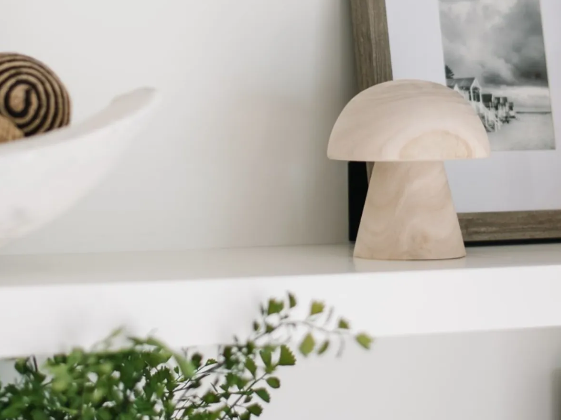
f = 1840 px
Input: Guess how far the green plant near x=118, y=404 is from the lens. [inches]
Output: 52.1 inches
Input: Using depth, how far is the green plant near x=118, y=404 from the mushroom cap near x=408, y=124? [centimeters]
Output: 30.4 centimeters
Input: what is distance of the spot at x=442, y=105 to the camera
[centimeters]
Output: 142.2 centimeters
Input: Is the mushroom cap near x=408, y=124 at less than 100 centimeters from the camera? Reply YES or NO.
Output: NO
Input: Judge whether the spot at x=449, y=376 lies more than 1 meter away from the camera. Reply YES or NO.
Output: YES
